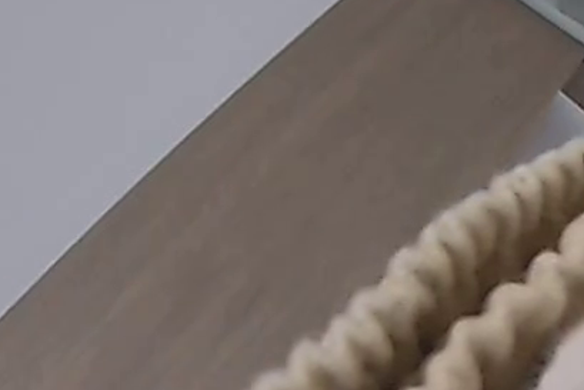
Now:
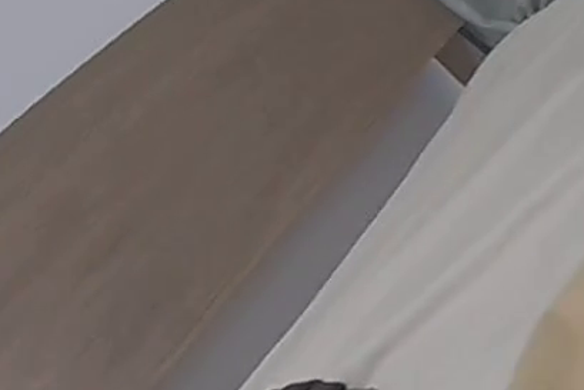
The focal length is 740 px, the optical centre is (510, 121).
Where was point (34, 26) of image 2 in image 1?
[153, 80]
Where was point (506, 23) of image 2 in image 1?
out of view
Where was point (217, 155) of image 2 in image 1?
[350, 204]
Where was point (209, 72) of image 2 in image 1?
[335, 118]
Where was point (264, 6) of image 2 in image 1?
[387, 47]
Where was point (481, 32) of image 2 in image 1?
out of view
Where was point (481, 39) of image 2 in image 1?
out of view
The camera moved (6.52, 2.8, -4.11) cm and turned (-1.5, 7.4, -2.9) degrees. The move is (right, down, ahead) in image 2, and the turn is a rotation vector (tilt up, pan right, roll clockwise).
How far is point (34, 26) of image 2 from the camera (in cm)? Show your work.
Same point in image 1: (153, 80)
Lens distortion: too large to triangulate
Estimated depth ≈ 104.3 cm
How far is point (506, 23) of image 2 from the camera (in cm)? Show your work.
Same point in image 1: out of view, so can't triangulate
Estimated depth ≈ 138.0 cm
